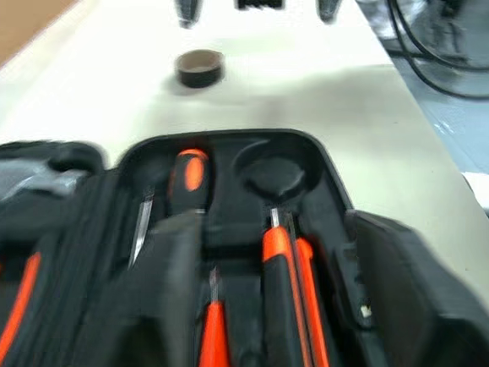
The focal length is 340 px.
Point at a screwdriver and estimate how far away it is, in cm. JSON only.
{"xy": [287, 340], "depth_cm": 14.5}
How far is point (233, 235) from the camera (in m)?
0.19
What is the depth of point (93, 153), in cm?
23.3
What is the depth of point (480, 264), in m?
0.20
